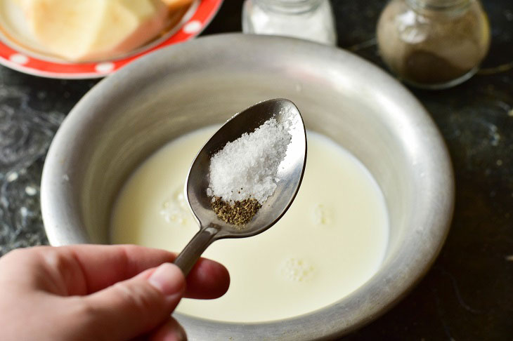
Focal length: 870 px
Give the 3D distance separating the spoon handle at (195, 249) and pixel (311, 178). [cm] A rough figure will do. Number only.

15

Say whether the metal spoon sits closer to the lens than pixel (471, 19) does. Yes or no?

yes

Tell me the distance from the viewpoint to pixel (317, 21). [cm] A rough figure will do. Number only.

52

